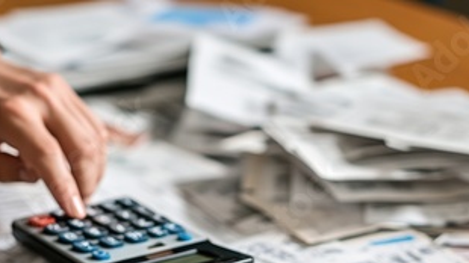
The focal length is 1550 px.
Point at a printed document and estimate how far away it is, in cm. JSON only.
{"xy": [465, 132], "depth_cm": 119.5}
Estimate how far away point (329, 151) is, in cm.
119.1
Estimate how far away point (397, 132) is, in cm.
119.5
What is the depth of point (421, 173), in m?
1.162
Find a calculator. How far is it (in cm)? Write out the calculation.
Location: (130, 250)
Endpoints: (12, 228), (251, 262)
Size in pixels = √((251 − 12)² + (262 − 228)²) = 241 px
Real size ≈ 16.1 cm
Distance from the camera = focal length × real size ÷ size in pixels = 1550 × 16.1 ÷ 241 = 103.5 cm
